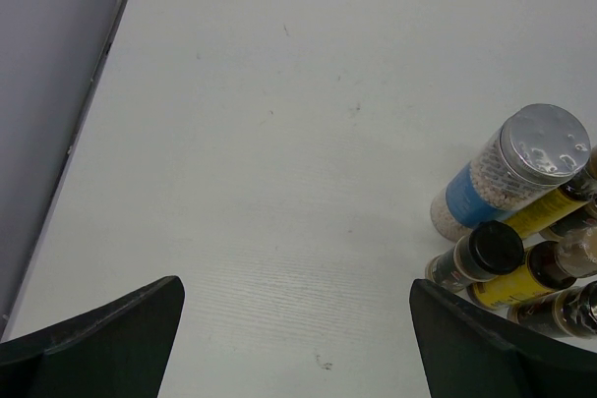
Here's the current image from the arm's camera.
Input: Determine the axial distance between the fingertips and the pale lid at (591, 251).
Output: approx. 5.8 cm
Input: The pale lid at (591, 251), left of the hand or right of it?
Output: right
